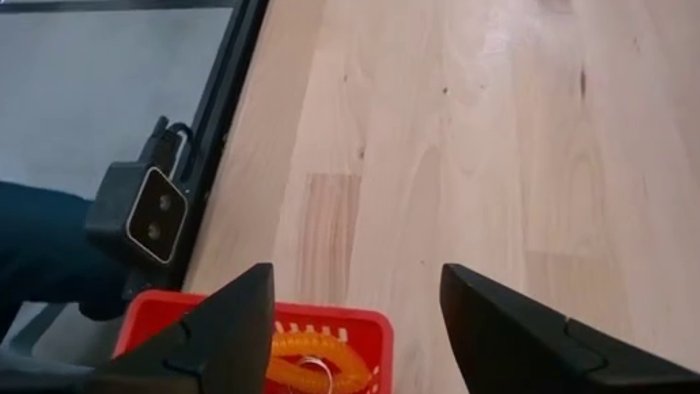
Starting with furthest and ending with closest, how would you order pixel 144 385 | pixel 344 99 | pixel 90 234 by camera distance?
pixel 344 99 > pixel 90 234 > pixel 144 385

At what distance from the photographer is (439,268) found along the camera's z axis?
239mm

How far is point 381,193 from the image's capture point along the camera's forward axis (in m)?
0.27

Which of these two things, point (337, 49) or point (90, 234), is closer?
point (90, 234)

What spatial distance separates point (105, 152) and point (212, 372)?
153.1 centimetres

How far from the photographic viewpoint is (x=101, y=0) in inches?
70.59

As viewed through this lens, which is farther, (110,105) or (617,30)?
(110,105)

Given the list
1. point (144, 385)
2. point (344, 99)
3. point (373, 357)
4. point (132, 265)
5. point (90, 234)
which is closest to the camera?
point (144, 385)

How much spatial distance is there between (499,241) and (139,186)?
0.19 meters

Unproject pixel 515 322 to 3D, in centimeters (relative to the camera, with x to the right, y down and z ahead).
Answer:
(2.8, 2.1, 7.5)

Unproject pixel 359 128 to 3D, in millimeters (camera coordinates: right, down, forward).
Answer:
(6, -45, 292)

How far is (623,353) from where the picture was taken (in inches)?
2.58

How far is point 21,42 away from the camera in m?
1.70

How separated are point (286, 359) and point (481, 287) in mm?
135

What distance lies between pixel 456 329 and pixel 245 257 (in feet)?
0.57

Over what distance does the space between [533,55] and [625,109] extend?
2.70 inches

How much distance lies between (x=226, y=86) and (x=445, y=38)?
0.16 m

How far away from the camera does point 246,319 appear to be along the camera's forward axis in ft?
0.25

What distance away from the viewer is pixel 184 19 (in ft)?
5.49

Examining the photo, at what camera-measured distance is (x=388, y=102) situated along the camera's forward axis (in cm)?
30.2

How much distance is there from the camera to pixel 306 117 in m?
0.30

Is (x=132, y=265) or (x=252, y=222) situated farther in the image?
(x=252, y=222)

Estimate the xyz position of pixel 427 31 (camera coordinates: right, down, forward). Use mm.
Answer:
(57, -122, 333)
